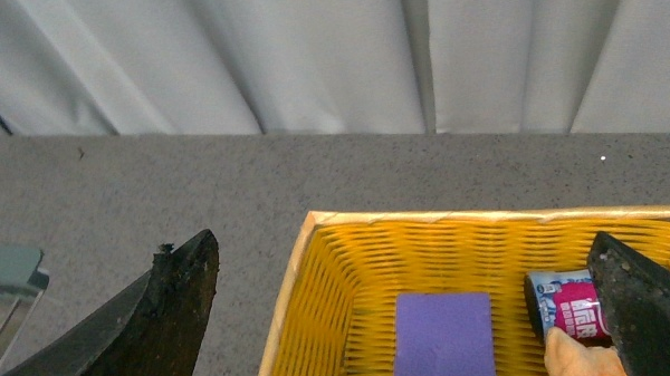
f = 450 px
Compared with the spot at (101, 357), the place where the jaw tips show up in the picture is higher.
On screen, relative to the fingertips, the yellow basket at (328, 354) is lower.
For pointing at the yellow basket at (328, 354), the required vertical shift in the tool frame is down.
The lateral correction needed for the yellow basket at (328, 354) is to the left.
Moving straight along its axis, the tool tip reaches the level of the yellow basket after 13.0cm.
